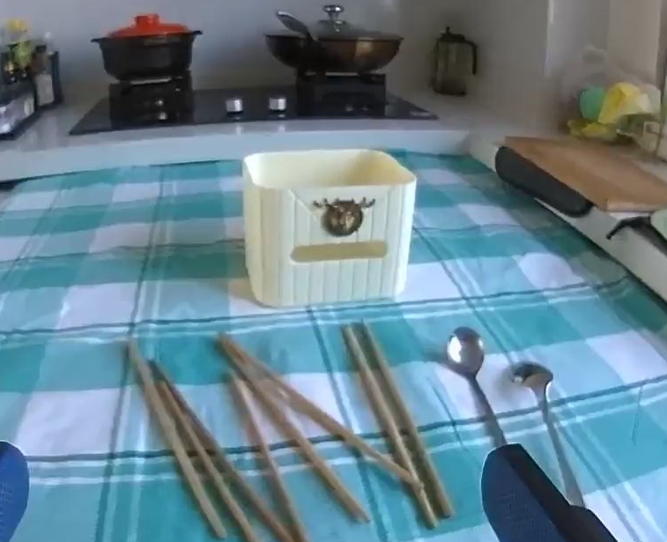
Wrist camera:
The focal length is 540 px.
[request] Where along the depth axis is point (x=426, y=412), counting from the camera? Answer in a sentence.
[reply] The depth is 414mm.
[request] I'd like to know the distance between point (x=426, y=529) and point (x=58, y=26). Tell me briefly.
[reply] Roughly 1466mm in a straight line.
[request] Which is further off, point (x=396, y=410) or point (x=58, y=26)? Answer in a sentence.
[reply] My answer is point (x=58, y=26).
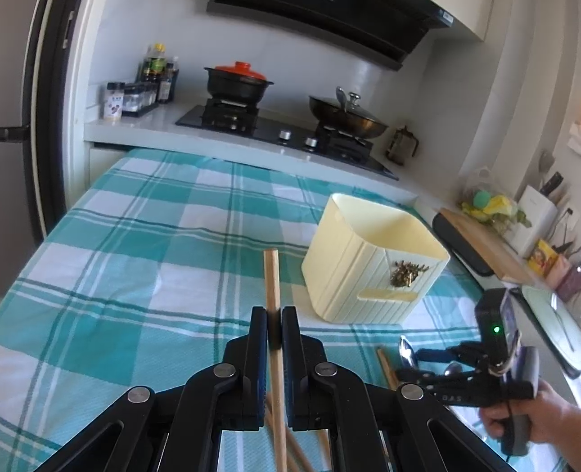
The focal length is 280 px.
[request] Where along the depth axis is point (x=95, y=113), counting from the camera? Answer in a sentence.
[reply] The depth is 583mm.
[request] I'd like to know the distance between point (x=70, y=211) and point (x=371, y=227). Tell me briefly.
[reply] Roughly 490mm in a straight line.
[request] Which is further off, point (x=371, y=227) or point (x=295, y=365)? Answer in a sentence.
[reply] My answer is point (x=371, y=227).
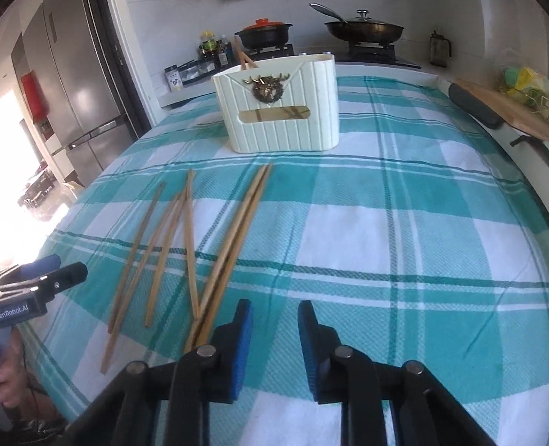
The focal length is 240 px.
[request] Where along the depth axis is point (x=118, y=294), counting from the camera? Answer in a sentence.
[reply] The depth is 192mm.
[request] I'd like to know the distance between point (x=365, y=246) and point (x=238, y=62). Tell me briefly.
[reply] Roughly 1359mm in a straight line.
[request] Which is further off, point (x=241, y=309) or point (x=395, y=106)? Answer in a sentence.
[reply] My answer is point (x=395, y=106).
